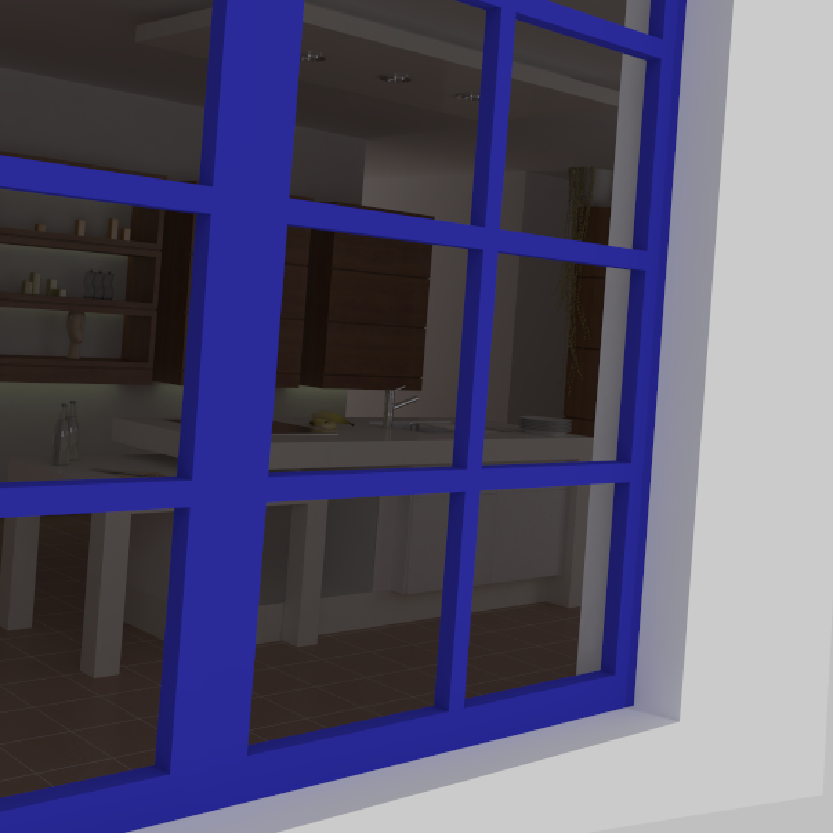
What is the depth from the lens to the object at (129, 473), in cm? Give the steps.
Edges: (96, 471), (164, 473)
True size parallel to the image plane ~ 25.1 cm
Apparent size = sqrt((164 - 96)**2 + (473 - 471)**2) = 68 px
Focal length ~ 1230 px
Depth = focal length * true size / apparent size = 1230 * 25.1 / 68 = 454.0 cm
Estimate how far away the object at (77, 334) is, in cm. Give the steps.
Edges: (77, 310), (70, 358)
True size parallel to the image plane ~ 27.3 cm
Apparent size = sqrt((77 - 70)**2 + (358 - 310)**2) = 49 px
Depth = focal length * true size / apparent size = 1230 * 27.3 / 49 = 685.3 cm
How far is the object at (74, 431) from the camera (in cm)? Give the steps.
Edges: (72, 400), (76, 461)
True size parallel to the image plane ~ 23.8 cm
Apparent size = sqrt((76 - 72)**2 + (461 - 400)**2) = 61 px
Depth = focal length * true size / apparent size = 1230 * 23.8 / 61 = 479.9 cm
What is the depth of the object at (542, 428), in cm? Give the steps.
Edges: (519, 427), (571, 427)
True size parallel to the image plane ~ 24.2 cm
Apparent size = 571 - 519 = 52 px
Depth = focal length * true size / apparent size = 1230 * 24.2 / 52 = 572.4 cm
